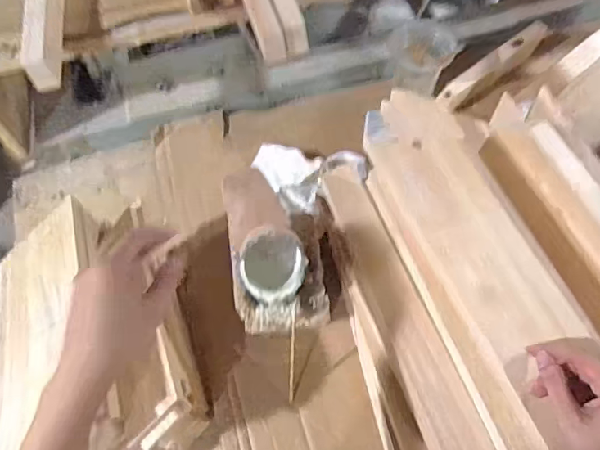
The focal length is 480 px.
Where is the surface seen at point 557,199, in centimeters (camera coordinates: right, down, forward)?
(32.4, -3.2, 59.2)

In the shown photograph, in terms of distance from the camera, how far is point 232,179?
611 millimetres

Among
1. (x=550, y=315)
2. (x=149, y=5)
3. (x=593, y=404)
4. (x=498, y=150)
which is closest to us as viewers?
(x=593, y=404)

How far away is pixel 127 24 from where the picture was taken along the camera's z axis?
0.735 meters

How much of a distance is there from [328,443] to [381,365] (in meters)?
0.161

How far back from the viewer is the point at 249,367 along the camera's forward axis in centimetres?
72.8

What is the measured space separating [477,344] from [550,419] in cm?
9.7

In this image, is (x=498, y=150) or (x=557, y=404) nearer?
(x=557, y=404)

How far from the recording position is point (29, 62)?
629mm

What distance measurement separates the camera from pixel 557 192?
0.587 metres

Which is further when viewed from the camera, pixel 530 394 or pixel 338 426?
pixel 338 426

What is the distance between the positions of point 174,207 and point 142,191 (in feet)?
0.221

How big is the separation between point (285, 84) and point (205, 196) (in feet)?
0.826

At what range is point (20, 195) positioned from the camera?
0.853m

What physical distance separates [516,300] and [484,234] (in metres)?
0.081

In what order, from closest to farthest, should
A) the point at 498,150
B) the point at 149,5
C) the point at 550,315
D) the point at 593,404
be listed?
1. the point at 593,404
2. the point at 550,315
3. the point at 498,150
4. the point at 149,5

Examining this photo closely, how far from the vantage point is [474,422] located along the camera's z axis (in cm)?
49.9

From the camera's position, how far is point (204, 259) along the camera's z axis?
0.802m

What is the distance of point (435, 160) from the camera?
577mm

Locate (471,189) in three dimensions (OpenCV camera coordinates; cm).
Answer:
(20.2, -4.2, 56.0)

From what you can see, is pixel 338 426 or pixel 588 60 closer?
pixel 338 426

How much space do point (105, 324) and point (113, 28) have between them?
0.516 m

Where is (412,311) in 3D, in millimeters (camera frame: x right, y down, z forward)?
(132, 101, 559)
